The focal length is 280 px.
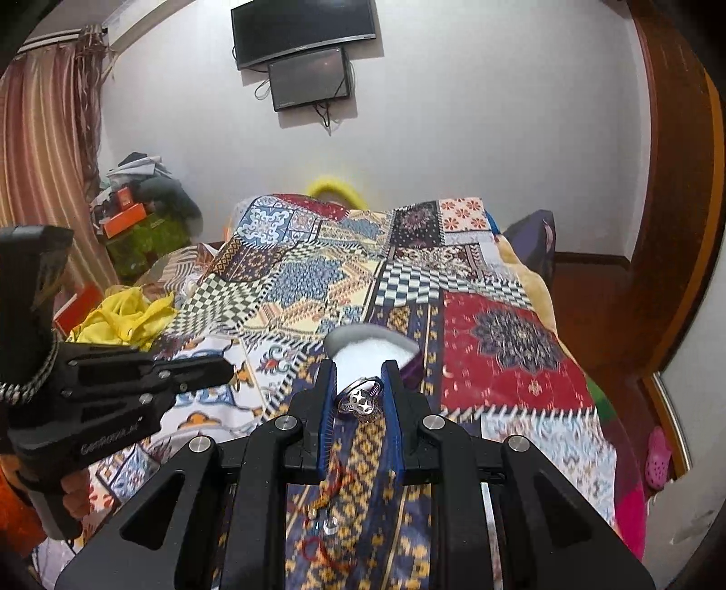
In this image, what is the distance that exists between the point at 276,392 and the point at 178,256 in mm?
1094

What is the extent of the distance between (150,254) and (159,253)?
0.473ft

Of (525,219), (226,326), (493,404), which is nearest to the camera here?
(493,404)

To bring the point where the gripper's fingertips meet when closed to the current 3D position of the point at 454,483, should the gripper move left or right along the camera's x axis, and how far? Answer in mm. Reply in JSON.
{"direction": "right", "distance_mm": 23}

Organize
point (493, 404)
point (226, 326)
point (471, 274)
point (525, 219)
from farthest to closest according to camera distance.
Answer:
point (525, 219) > point (471, 274) > point (226, 326) > point (493, 404)

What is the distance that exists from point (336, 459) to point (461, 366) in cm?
14.3

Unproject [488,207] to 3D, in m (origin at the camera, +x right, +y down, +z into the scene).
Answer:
(0.725, -0.503, 1.338)

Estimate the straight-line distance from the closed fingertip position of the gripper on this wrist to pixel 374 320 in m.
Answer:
0.211

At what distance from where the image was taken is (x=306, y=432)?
7.6cm

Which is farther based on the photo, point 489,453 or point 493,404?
point 493,404

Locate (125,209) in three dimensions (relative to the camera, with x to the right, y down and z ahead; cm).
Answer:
(-128.8, -51.4, 112.6)

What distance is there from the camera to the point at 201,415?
0.717 ft

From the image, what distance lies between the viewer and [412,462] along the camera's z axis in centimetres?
6.7

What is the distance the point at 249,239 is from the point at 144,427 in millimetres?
618

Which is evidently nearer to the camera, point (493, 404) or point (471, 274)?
point (493, 404)

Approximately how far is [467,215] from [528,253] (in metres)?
0.714

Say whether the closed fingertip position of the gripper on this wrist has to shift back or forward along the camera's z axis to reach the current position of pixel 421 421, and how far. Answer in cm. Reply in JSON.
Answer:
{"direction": "back", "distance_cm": 5.1}

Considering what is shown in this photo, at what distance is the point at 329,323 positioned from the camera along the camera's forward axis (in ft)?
1.136

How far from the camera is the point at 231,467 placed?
0.063m

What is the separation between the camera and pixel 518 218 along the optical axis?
133.5 centimetres

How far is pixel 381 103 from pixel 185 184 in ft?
4.236

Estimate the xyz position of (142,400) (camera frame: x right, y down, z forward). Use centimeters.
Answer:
(-9.9, 4.6, 9.7)

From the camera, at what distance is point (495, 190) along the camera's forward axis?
127.2cm

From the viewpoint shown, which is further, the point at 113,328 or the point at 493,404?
the point at 113,328

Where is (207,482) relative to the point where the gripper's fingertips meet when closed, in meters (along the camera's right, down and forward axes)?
(-0.039, 0.011, -0.075)

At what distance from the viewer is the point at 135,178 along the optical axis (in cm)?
117.9

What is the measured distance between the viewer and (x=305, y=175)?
54.77 inches
